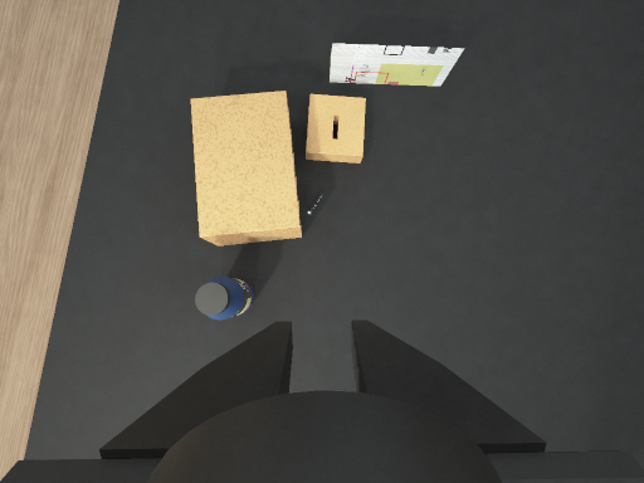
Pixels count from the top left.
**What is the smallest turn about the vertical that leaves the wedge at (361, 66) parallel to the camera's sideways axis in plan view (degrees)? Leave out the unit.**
1

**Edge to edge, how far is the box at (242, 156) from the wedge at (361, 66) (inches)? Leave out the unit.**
3

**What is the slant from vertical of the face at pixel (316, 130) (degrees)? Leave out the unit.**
90

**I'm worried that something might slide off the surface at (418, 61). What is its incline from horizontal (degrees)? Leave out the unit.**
90

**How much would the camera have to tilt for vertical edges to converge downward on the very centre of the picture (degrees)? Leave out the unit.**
8

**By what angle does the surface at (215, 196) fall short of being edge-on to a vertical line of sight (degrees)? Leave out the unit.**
90

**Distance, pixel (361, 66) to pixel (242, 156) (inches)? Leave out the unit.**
8

